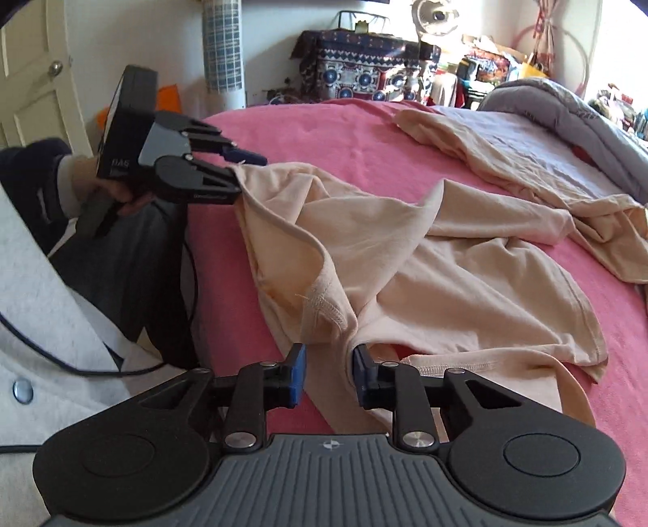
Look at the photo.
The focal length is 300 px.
the depth at the garment near x=445, y=264, in mm? Reply in plain English.
About 264 millimeters.
Of the two, the surface at x=310, y=412 and the surface at x=254, y=140, which is closest to the camera? Reply in plain English.
The surface at x=310, y=412.
Next: the surface at x=229, y=319 or the surface at x=478, y=99, which is closer to the camera? Reply in plain English.
That would be the surface at x=229, y=319.
